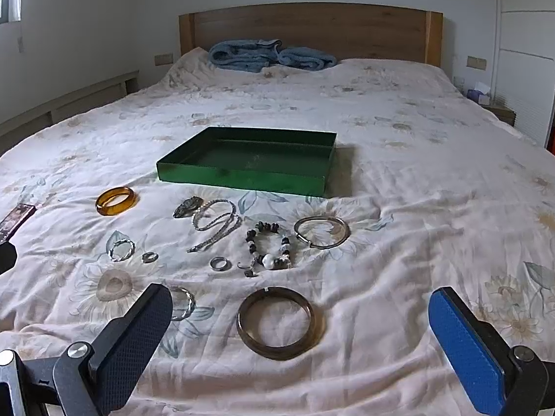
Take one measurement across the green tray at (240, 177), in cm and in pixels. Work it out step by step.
Physical span ≈ 31.6 cm
Edge pixels: (168, 153), (331, 165)
Span in the image = sqrt((331 - 168)^2 + (165 - 153)^2) = 163 px
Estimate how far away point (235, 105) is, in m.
1.02
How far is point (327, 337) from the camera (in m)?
0.26
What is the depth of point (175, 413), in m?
0.18
